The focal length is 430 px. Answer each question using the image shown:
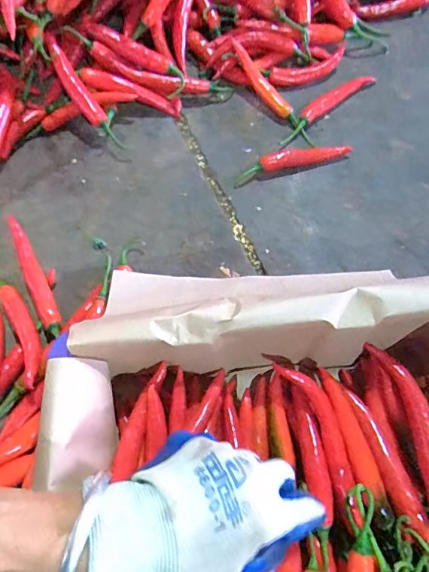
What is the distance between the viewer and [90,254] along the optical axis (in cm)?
48.4

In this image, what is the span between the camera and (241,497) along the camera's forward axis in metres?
0.25

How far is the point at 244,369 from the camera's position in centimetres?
40.3

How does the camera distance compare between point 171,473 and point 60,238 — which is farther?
point 60,238

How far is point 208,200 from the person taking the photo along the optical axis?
507mm

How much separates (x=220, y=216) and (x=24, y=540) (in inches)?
14.32

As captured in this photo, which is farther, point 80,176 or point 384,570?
point 80,176

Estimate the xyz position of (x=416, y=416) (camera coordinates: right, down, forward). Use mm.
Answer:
(162, 105, 346)

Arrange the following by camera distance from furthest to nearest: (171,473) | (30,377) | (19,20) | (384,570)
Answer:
(19,20) → (30,377) → (384,570) → (171,473)

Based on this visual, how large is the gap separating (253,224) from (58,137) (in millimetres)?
263

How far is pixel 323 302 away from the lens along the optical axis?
0.32m

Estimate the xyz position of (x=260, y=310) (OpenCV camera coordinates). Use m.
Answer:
(0.033, 0.018, 0.317)

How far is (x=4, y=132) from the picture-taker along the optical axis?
506 millimetres

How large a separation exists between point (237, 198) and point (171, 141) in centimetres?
11.1

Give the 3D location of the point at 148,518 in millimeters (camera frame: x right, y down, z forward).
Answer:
(-37, 131, 243)

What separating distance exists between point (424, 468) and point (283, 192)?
0.31 meters

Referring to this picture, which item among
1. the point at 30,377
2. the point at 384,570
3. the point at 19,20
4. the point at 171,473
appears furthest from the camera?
the point at 19,20

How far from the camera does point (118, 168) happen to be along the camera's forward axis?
0.52 m

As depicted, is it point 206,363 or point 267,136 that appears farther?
point 267,136

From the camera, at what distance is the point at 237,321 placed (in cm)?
31.5

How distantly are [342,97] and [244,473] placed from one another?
47.1 cm

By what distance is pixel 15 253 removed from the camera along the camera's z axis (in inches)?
18.98

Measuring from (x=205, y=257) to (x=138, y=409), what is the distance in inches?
7.50
